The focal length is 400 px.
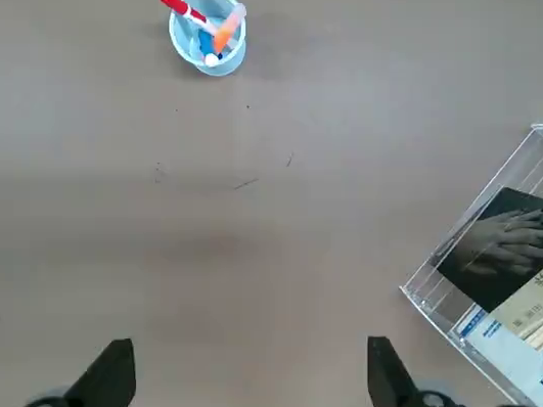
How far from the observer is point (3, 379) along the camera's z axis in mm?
651

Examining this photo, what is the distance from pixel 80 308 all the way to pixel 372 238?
1.550 feet

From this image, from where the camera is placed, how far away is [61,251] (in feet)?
2.013

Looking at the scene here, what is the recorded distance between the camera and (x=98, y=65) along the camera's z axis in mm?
568

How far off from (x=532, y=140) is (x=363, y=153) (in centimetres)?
25.1

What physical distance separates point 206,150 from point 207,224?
111 mm

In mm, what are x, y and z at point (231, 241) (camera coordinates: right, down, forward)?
(-61, 59, 608)

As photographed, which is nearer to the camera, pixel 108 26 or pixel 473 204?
pixel 108 26

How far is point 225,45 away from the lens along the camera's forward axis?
0.507 metres

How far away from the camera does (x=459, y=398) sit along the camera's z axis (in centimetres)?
64.9

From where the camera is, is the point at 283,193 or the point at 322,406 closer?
the point at 283,193

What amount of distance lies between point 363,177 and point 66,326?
523mm

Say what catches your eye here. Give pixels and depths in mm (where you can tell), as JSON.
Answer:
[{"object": "book", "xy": [500, 243], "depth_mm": 521}, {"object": "clear acrylic rack", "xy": [439, 279]}]

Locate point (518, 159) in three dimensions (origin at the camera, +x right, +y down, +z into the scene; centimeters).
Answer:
(37.0, -6.6, 58.2)

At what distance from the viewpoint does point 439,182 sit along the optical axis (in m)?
0.591

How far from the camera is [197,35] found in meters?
0.523

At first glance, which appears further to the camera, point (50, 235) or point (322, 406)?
point (322, 406)

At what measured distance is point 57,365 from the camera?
0.646 meters
